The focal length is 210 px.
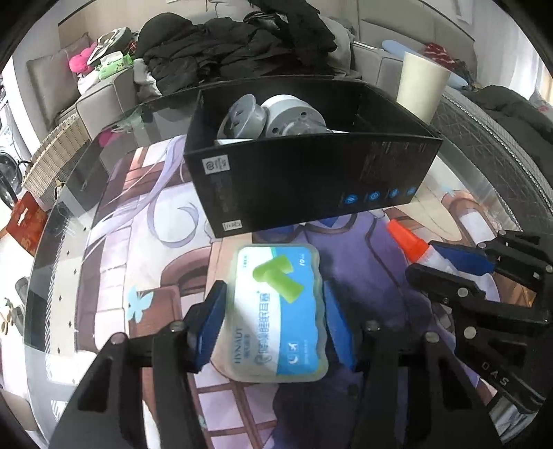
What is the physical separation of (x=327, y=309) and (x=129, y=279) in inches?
5.52

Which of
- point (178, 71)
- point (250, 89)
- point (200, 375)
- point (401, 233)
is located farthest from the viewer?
point (178, 71)

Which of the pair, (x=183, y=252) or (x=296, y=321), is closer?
(x=296, y=321)

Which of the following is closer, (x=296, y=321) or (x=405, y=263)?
(x=296, y=321)

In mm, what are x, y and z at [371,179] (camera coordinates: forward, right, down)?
(134, 67, -35)

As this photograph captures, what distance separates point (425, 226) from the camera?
15.7 cm

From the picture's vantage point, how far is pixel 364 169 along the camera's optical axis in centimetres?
12.5

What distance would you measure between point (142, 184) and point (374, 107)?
25.5cm

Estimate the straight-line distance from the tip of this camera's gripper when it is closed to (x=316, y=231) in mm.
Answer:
51

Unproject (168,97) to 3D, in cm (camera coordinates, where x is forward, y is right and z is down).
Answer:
(38.4, -25.2, -31.2)

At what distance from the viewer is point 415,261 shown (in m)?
0.13

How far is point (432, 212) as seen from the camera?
165mm

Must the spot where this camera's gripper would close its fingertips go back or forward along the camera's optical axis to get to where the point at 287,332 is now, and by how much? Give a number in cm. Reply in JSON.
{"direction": "back", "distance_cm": 3.4}

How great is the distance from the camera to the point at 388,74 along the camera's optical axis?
61.6 centimetres

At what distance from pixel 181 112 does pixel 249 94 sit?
241mm

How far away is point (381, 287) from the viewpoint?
0.417 ft

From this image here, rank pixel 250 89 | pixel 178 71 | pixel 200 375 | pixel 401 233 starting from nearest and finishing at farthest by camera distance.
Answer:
pixel 200 375
pixel 401 233
pixel 250 89
pixel 178 71

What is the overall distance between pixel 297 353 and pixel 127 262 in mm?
141

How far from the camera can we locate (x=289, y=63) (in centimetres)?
64.9

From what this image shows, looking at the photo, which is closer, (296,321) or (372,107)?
(296,321)

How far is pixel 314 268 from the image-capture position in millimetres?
118

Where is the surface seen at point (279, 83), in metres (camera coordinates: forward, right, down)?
(0.168, 0.004, -0.139)

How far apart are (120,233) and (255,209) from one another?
129 millimetres

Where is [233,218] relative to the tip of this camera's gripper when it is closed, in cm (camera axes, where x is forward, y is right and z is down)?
(0.6, -2.7, -4.2)

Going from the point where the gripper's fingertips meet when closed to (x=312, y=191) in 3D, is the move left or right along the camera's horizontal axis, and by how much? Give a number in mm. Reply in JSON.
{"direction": "right", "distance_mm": 24}

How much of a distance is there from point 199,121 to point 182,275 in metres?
0.11

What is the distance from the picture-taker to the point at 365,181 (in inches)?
5.28
